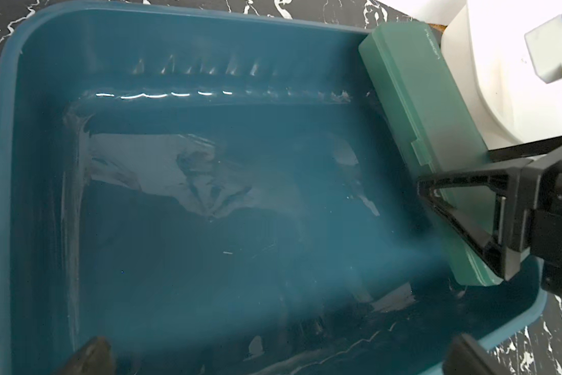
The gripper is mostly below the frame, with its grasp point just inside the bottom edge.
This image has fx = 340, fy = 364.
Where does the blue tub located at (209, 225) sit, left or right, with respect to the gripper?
left

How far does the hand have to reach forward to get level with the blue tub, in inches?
Approx. 5.6 inches.

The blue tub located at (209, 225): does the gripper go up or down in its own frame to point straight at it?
Down.

